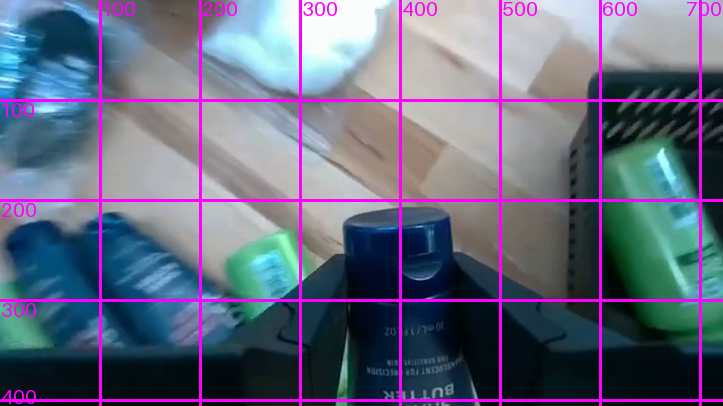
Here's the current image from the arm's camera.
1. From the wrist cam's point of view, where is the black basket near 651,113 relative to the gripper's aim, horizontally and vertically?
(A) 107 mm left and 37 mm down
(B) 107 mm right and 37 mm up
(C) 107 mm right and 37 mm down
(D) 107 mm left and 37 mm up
(B)
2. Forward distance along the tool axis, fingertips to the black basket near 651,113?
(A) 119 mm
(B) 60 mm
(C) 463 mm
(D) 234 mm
(B)
